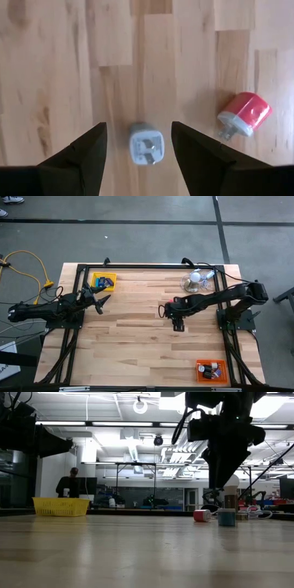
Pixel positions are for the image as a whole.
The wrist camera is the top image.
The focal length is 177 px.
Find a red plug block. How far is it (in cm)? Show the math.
Pixel: (243, 113)
Opposite edges: (223, 137), (260, 96)
Size in the image = sqrt((260 - 223)**2 + (137 - 96)**2) = 55 px
Physical size ~ 5.2 cm
Distance = focal length * physical size / size in the image = 177 * 5.2 / 55 = 16.7 cm
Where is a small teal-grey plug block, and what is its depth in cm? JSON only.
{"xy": [146, 143], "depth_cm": 15.2}
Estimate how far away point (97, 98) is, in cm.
18.2
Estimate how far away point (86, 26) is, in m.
0.177
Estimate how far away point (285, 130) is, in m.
0.196
